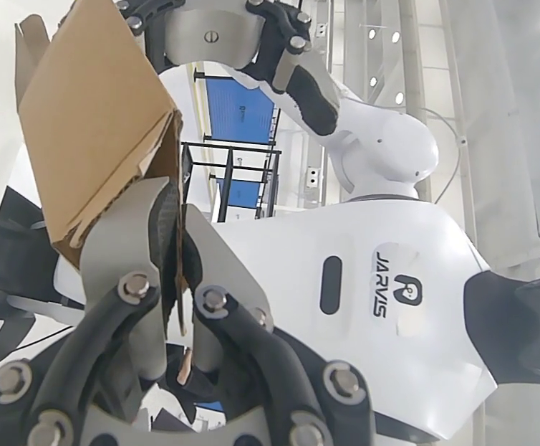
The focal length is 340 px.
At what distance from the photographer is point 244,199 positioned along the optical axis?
3.976m

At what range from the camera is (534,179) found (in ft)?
13.551

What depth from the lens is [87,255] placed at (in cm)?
8.7

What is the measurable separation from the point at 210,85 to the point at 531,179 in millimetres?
3626

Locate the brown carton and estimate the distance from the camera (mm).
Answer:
[94,127], 101 mm

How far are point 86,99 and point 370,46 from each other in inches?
260.39

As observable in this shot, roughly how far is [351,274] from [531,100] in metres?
4.786

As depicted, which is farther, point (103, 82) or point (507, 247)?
point (507, 247)

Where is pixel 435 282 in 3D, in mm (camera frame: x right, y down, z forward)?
(180, 65, 432)

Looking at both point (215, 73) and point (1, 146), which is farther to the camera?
point (215, 73)

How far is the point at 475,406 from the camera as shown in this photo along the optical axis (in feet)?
1.519

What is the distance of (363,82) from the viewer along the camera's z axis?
19.335ft

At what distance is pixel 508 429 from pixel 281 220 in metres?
4.912

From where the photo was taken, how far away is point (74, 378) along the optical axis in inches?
2.45

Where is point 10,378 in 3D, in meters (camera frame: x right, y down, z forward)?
(-0.053, 0.033, 0.061)

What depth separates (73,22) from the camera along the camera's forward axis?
4.58 inches

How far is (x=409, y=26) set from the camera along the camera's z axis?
5.414m

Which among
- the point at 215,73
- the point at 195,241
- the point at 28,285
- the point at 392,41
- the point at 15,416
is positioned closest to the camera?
the point at 15,416
